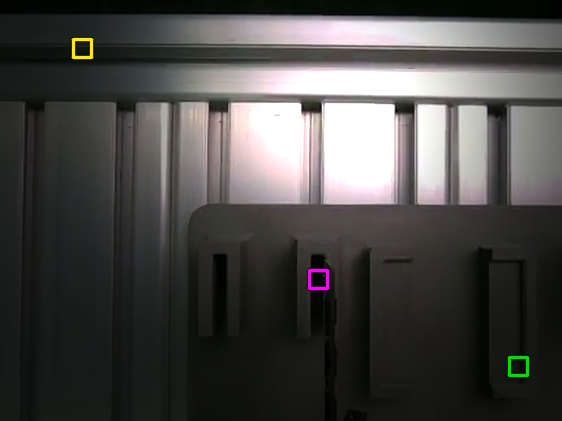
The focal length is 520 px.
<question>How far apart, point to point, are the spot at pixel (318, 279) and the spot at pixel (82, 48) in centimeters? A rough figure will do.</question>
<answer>14</answer>
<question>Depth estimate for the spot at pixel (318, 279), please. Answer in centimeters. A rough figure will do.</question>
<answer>20</answer>
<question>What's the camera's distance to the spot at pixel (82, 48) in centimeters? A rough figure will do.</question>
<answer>22</answer>
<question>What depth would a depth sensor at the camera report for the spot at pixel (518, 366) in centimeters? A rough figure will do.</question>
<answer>20</answer>
